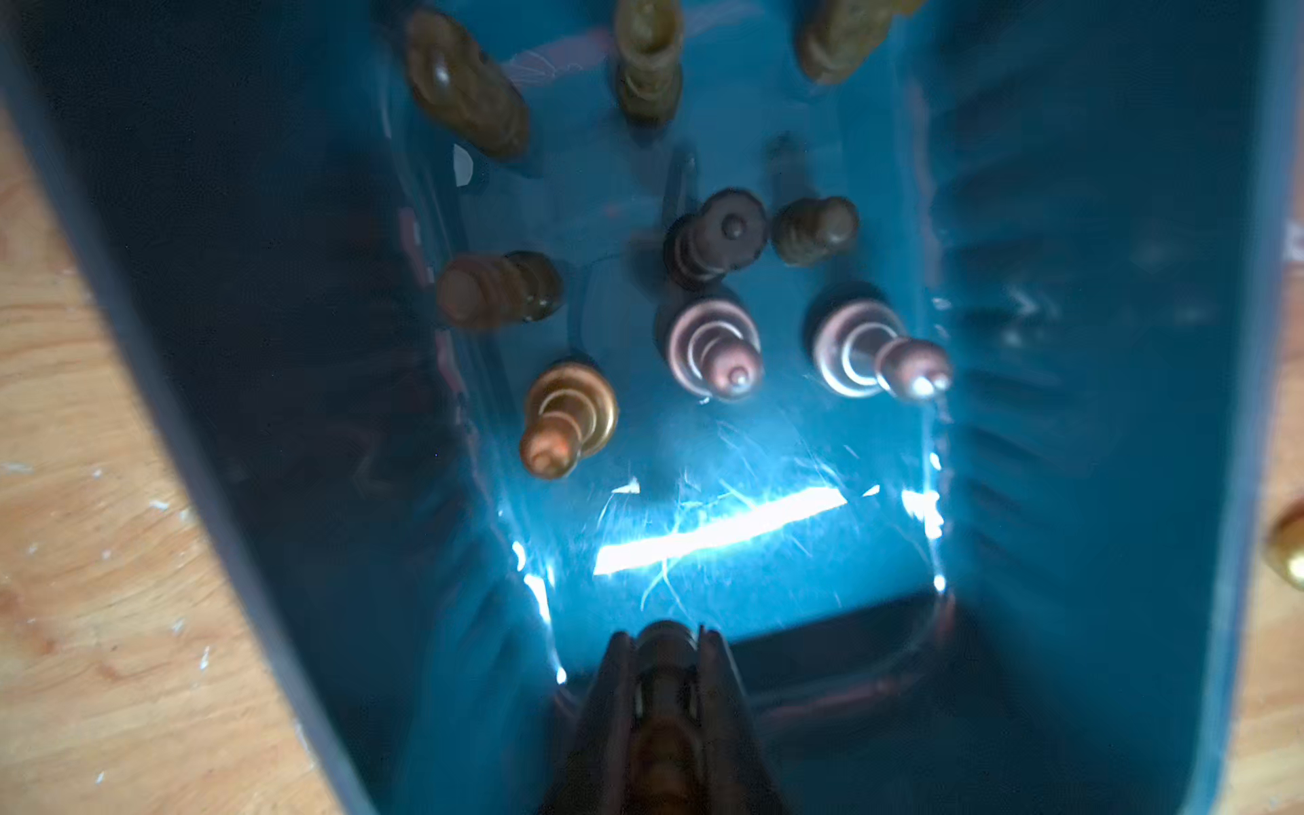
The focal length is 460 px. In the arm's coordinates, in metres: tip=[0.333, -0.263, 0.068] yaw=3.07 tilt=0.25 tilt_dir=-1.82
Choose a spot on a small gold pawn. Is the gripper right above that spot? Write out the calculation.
Small gold pawn: at (572, 411)
Spot straight below the gripper: (658, 653)
Gap right in the image ≈ -0.019 m
Gap up in the image ≈ 0.042 m
Image right, in the arm's axes = (cos(yaw), sin(yaw)) = (cos(3.07), sin(3.07)) = (-0.997, 0.072)
Image up, in the arm's axes = (-sin(yaw), cos(yaw)) = (-0.072, -0.997)
Move = gap right * image right + gap up * image up = -0.019 * (-0.997, 0.072) + 0.042 * (-0.072, -0.997) = (0.016, -0.043) m
New position = tip + move = (0.333, -0.263) + (0.016, -0.043) = (0.349, -0.306) m
Distance to move = sqrt(0.016^2 + (-0.043)^2) = 0.046 m
Lined up (within 0.02 m)? 0.046 >= 0.02, so no
